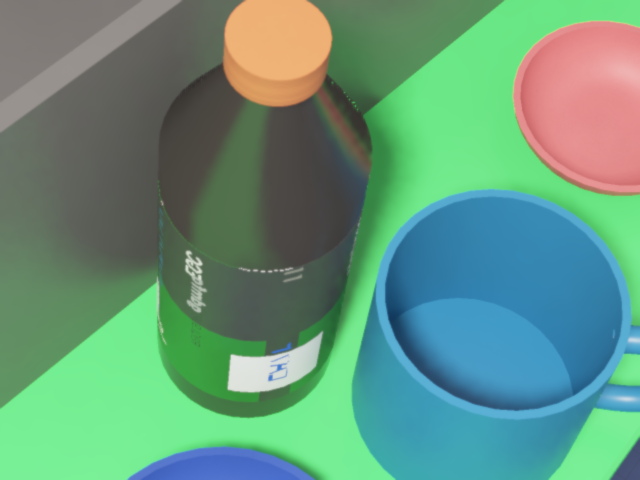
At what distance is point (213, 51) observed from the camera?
0.56 metres

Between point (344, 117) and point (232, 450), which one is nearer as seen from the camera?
point (344, 117)

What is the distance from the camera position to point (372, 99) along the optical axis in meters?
0.70

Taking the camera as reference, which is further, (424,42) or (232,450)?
(424,42)

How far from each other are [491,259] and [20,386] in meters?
0.18

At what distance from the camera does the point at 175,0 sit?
1.689 ft

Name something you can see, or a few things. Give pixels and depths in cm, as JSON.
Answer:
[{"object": "bottle", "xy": [258, 214], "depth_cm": 51.2}]

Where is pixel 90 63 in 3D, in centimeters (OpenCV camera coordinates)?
(-6.7, -5.2, 50.1)

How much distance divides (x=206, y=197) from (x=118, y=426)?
0.15m

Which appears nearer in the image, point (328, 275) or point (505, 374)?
point (328, 275)

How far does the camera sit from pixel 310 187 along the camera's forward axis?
0.51 m

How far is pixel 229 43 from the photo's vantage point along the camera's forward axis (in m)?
0.48

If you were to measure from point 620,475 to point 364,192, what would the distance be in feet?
3.60

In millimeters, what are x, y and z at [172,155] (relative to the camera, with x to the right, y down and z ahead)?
(-45, -26, 522)

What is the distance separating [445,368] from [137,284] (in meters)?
0.12

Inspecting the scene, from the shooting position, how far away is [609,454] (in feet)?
2.10

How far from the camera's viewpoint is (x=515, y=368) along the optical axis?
65.0 centimetres

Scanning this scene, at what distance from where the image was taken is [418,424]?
1.905ft
